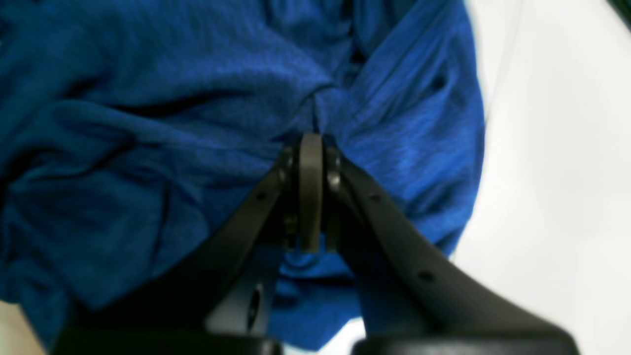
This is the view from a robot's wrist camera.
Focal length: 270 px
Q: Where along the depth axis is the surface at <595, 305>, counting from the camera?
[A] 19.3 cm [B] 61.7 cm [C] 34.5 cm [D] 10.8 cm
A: A
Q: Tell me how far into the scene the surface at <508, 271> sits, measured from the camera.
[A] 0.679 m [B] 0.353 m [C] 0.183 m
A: C
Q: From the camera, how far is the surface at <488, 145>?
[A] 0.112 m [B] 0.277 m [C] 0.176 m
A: C
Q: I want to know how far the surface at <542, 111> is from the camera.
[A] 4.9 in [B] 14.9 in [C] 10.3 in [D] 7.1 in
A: D
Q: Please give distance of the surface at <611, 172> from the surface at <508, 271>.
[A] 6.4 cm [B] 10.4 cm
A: B
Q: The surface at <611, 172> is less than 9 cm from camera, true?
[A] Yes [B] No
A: B
